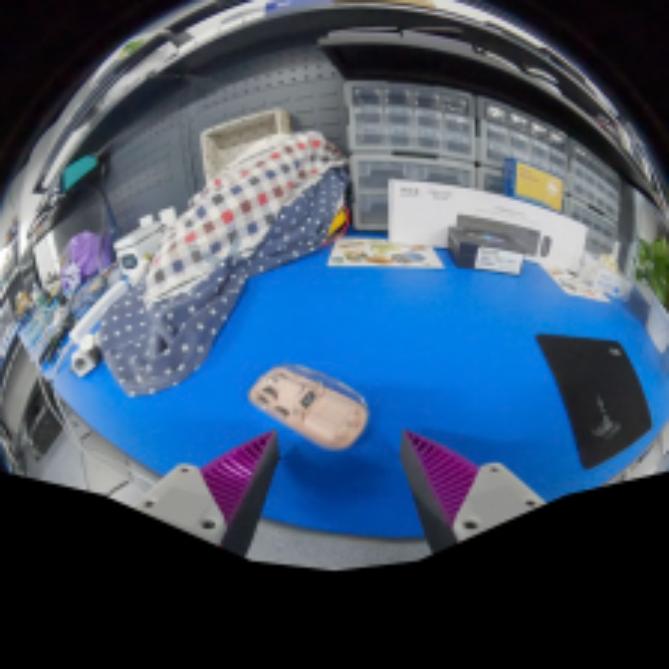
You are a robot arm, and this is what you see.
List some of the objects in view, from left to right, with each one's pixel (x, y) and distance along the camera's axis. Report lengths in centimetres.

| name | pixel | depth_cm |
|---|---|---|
| polka dot cloth | [150, 350] | 28.9 |
| checkered cloth | [234, 210] | 37.4 |
| beige computer mouse | [300, 398] | 22.3 |
| white product box | [419, 213] | 47.4 |
| small black box | [470, 249] | 41.1 |

